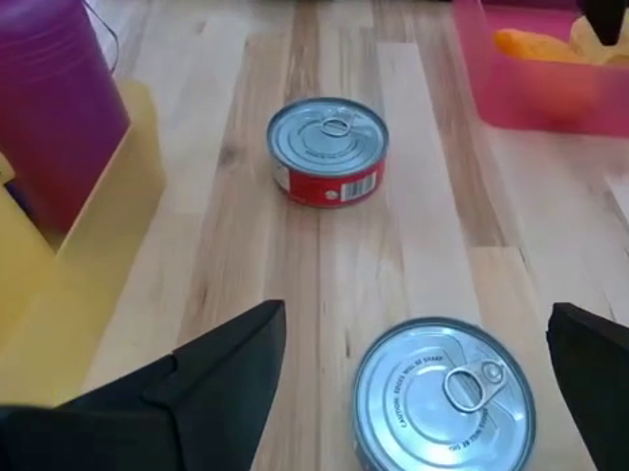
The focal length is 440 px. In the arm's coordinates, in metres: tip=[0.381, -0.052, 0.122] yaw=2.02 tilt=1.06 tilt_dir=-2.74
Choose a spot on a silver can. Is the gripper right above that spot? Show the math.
Silver can: pixel (443, 398)
Where the gripper would land: (376, 440)
Error right in the picture ~ 0.031 m
Error up in the picture ~ 0.020 m
Picture right, in the arm's axes = (cos(yaw), sin(yaw)) = (cos(2.02), sin(2.02)) = (-0.434, 0.901)
Picture up, in the arm's axes = (-sin(yaw), cos(yaw)) = (-0.901, -0.434)
Move = error right * picture right + error up * picture up = 0.031 * (-0.434, 0.901) + 0.020 * (-0.901, -0.434) = (-0.031, 0.019) m
Goal = tip + move = (0.381, -0.052) + (-0.031, 0.019) = (0.350, -0.033) m
Length of the move = sqrt((-0.031)**2 + 0.019**2) = 0.036 m
Lined up (within 0.02 m)? 0.036 >= 0.02, so no
